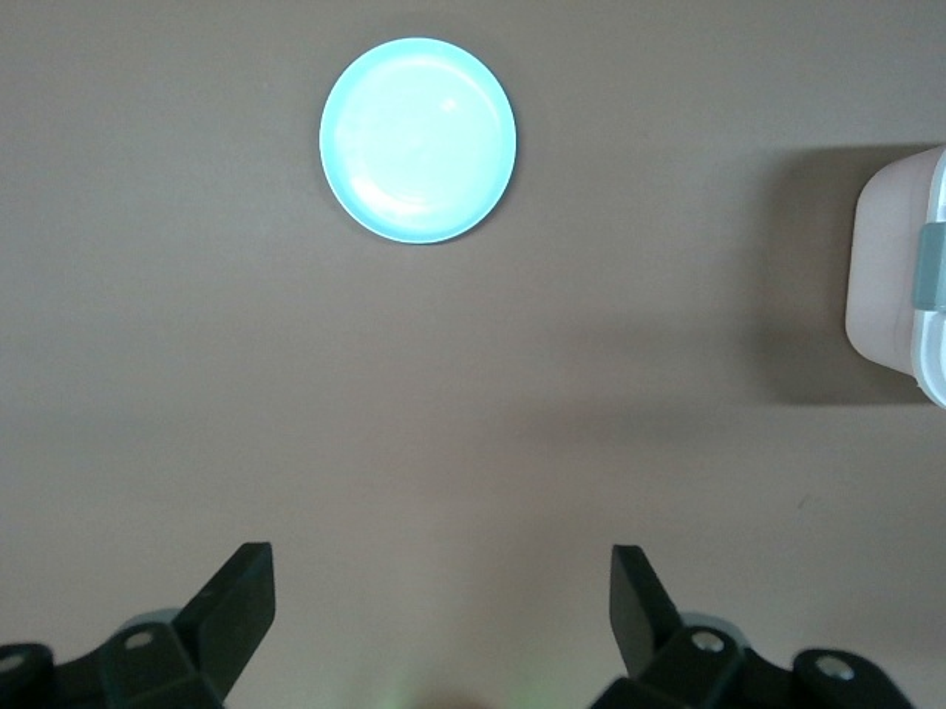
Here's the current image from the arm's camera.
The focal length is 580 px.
**Question:** Determine the physical width of the light blue plate at (x=419, y=141).
**Answer:** 185 millimeters

**Question:** Measure how far the white lidded box at (x=893, y=281) and the light blue plate at (x=419, y=141) are from each other.
**Answer:** 439 millimeters

